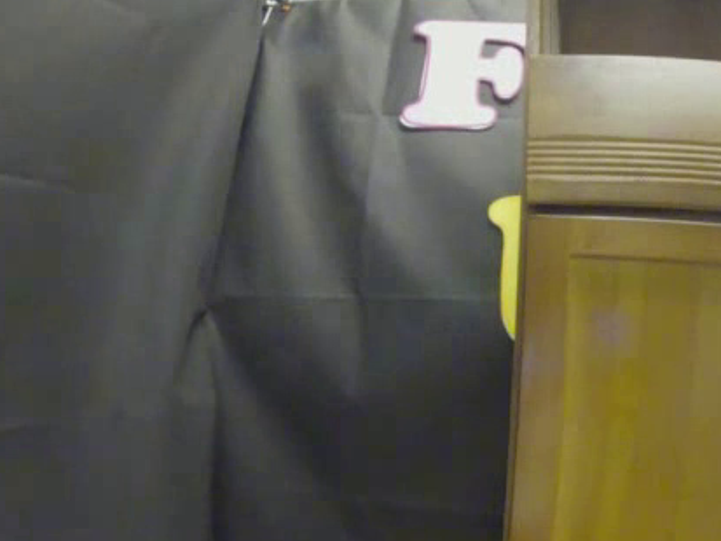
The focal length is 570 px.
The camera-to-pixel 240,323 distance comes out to 113.0 cm.
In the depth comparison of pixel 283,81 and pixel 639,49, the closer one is pixel 639,49.
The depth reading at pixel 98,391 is 84.0 cm.
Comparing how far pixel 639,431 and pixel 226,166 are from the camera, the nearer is pixel 639,431.
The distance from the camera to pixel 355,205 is 114.0 cm.
